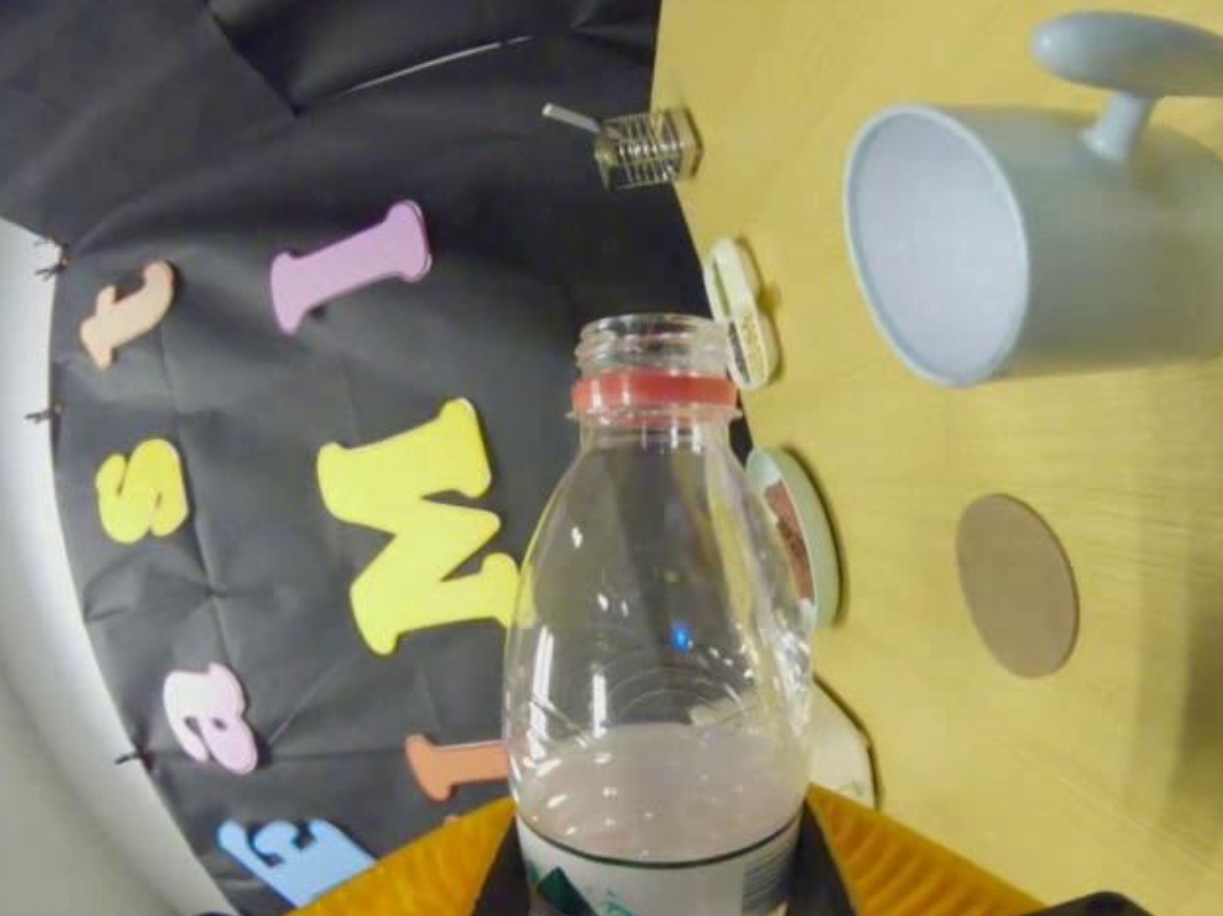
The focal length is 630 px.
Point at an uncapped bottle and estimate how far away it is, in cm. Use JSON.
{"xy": [657, 696], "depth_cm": 10.1}
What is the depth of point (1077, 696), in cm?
24.0
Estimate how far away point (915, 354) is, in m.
0.141
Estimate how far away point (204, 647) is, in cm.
81.5
